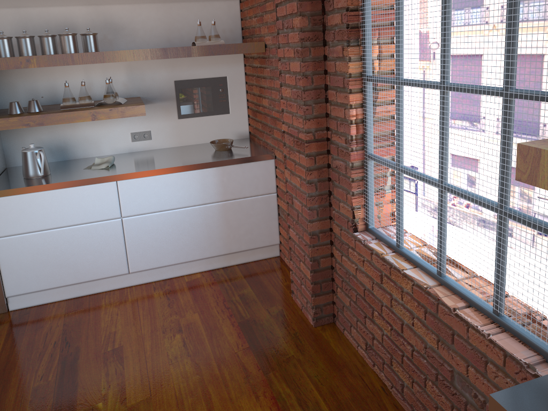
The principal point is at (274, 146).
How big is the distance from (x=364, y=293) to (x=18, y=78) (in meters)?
2.99

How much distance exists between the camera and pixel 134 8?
12.4 feet

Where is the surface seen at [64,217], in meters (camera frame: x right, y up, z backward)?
(-1.44, -0.49, -3.23)

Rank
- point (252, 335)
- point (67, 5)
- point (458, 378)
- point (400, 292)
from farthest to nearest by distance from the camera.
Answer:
point (67, 5) → point (252, 335) → point (400, 292) → point (458, 378)

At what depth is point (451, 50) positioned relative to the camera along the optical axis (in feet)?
19.6

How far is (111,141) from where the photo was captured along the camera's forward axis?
3.92 m

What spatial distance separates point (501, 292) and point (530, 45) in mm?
4265

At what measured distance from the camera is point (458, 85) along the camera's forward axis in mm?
1698

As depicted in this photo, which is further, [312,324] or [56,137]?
[56,137]

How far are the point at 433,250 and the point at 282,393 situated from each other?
3.37ft

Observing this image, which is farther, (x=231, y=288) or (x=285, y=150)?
(x=231, y=288)

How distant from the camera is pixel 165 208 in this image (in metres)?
3.44

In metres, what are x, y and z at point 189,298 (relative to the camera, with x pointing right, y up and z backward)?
(-0.59, -1.06, -3.27)

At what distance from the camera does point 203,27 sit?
399cm

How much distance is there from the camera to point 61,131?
3786 millimetres

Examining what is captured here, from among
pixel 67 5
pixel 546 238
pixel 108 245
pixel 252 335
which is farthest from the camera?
pixel 546 238

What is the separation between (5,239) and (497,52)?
5.21 m

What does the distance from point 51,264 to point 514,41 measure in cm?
314

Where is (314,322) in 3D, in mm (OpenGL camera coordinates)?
(249, -1070, -2860)

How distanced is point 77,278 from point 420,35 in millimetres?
5179

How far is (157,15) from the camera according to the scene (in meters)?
3.85

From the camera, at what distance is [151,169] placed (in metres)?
3.38

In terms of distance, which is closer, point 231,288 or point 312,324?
point 312,324
